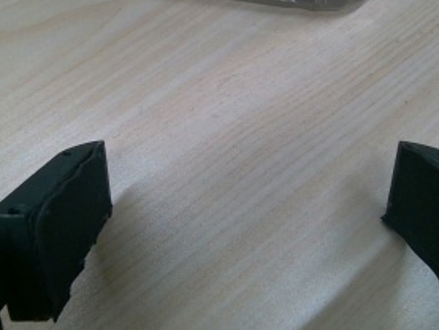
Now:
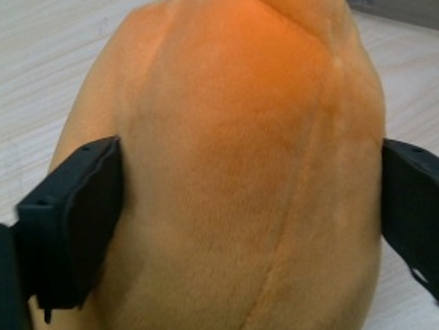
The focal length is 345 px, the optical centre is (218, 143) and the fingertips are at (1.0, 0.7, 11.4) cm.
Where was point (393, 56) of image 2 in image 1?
[26, 16]
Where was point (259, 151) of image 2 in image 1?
out of view
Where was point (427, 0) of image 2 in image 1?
out of view
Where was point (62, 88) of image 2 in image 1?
out of view
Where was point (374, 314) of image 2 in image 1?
out of view
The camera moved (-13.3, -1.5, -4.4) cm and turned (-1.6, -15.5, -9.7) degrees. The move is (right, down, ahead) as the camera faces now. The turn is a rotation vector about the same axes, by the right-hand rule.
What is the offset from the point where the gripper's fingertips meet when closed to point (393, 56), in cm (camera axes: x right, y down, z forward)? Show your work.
Match in image 1: (26, 16)
Lens distortion: small
Corrected for the turn = (26, 16) rotated by (1.6, 15.5, 9.7) degrees = (155, -3)
Parallax in x = 155 - 393 = -238 px
Pixels from centre = 155 - 218 = -63 px
Depth = (focal length * move right - pixels from centre * move ahead) / parallax = (345 * (-13.3) - (-63) * (-4.4)) / (-238) = (-4588.5 - 277.2) / (-238) = -4865.7 / (-238) = 20.4 cm
Right of the camera = (x - centre x) * depth / focal length = (393 - 218) * 20.4 / 345 = 10.3 cm
Down from the camera = (y - centre y) * depth / focal length = (56 - 143) * 20.4 / 345 = -5.1 cm
Offset = (right, down, depth) - fingertips = (10.3, -5.1, 20.4) - (1.0, 0.7, 11.4) = (9.3, -5.8, 9.0) cm
Between the fingers? no
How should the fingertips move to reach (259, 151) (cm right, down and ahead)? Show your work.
Match in image 1: out of view, so can't triangulate
Depth by eye ≈ 7.3 cm
Right of the camera = (x - centre x) * depth / focal length = (259 - 218) * 7.3 / 345 = 0.9 cm
Down from the camera = (y - centre y) * depth / focal length = (151 - 143) * 7.3 / 345 = 0.2 cm
Offset = (right, down, depth) - fingertips = (0.9, 0.2, 7.3) - (1.0, 0.7, 11.4) = (-0.1, -0.5, -4.1) cm
Between the fingers? maybe
